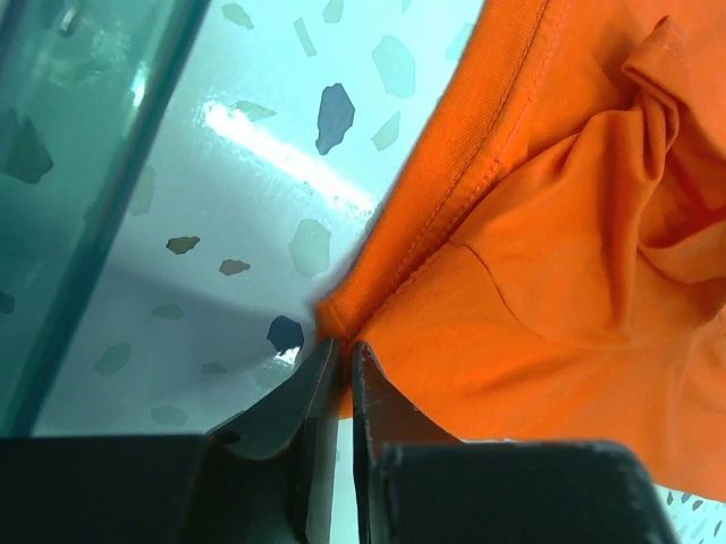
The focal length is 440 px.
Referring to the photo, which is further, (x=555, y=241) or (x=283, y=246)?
(x=555, y=241)

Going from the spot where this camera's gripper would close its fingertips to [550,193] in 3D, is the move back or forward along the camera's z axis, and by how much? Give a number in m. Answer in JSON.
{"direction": "forward", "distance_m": 0.028}

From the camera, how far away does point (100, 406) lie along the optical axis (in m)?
0.13

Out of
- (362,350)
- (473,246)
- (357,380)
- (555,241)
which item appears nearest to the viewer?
(357,380)

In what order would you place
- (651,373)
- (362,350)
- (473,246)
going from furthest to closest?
1. (651,373)
2. (473,246)
3. (362,350)

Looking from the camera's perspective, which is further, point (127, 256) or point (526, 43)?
point (526, 43)

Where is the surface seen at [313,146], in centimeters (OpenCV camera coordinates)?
(-1.8, -4.0, 13.8)

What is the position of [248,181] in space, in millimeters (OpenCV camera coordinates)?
(-36, -28, 132)

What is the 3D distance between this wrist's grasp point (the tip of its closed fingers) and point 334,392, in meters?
0.03

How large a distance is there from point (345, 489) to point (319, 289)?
0.09m

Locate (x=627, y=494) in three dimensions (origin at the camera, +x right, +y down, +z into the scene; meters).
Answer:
(0.018, 0.016, 0.031)

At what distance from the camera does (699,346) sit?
29.3cm

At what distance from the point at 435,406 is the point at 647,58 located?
0.16 m

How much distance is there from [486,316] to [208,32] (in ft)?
0.45

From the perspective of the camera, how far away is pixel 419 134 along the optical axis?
0.509 feet

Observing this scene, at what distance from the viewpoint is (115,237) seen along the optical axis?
0.390 feet

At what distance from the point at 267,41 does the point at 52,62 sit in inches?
2.08

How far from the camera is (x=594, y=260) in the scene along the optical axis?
0.21 metres

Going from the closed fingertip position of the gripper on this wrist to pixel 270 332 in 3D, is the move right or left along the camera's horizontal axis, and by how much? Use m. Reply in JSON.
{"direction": "left", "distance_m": 0.025}

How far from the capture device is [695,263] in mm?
223

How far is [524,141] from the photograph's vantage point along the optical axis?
0.551 ft

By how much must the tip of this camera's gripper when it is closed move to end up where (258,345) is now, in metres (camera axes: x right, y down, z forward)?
(-0.029, -0.001, -0.001)

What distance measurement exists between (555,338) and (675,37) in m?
0.14

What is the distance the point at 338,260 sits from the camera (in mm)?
153

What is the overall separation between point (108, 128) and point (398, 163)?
8.8 centimetres

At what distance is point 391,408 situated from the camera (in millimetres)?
88
